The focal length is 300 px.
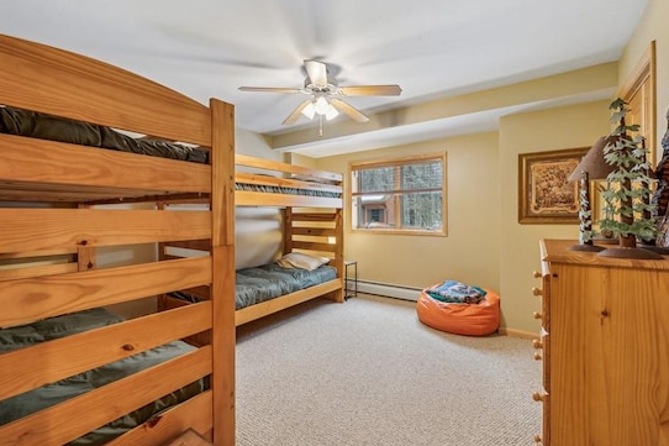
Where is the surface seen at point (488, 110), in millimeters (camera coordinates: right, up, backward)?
(1451, 1076, -2903)

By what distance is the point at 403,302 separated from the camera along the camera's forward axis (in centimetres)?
433

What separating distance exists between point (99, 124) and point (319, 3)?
132cm

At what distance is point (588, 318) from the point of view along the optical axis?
0.93 metres

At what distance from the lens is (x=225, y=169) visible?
1279mm

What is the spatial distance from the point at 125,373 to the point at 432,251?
146 inches

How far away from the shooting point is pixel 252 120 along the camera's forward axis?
146 inches

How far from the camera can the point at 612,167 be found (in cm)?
127

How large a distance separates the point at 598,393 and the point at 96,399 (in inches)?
58.8

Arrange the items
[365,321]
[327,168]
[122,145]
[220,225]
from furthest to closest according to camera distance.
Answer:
[327,168]
[365,321]
[220,225]
[122,145]

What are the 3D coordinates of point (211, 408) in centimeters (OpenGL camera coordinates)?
(-51, -76, -127)

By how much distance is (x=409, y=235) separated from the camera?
14.4 ft

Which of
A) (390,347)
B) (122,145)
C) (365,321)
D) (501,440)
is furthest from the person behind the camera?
(365,321)

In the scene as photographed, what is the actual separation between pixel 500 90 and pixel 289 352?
3.06 m

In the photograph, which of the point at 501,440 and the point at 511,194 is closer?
the point at 501,440

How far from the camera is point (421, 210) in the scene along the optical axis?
437cm

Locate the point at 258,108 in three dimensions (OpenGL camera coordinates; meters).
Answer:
(-0.85, 1.28, -3.26)

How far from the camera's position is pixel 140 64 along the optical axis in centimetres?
224

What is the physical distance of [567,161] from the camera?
290cm

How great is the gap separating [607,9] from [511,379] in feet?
8.07

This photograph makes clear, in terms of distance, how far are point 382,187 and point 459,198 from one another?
1164 millimetres

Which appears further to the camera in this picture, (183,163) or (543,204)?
(543,204)

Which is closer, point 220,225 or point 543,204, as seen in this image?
point 220,225
